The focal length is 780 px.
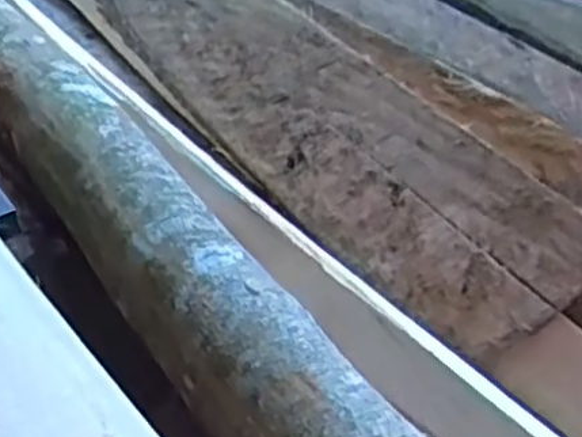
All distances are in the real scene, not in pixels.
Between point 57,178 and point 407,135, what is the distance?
0.517 m

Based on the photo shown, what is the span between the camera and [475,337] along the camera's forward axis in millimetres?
1071

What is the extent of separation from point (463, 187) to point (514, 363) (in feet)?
0.815

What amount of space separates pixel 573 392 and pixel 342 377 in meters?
0.322

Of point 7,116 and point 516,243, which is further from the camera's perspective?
point 7,116

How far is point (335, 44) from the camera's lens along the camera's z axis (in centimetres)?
134.4

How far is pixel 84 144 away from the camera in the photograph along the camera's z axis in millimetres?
1094

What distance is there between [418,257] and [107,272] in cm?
43.0

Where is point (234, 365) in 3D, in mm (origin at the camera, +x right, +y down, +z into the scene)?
(-65, 167, 878)

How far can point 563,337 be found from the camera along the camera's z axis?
103.0cm

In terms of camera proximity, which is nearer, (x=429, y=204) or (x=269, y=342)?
(x=269, y=342)

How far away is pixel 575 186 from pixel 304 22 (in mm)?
526

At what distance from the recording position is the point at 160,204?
1020 mm

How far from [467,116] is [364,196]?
0.584ft

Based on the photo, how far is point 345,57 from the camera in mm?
1317

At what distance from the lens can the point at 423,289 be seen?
1.113 meters

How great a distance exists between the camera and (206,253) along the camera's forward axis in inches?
38.01

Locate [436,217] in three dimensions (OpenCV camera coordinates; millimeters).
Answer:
(191, 3, 1139)

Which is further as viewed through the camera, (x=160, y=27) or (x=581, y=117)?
(x=160, y=27)

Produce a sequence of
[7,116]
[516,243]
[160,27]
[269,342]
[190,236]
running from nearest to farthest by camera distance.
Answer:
[269,342] < [190,236] < [516,243] < [7,116] < [160,27]

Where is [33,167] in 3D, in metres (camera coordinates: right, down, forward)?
(-0.406, -0.083, 1.195)

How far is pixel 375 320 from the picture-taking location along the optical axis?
1003mm

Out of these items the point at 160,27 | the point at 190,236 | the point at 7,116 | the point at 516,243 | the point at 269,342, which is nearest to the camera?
the point at 269,342
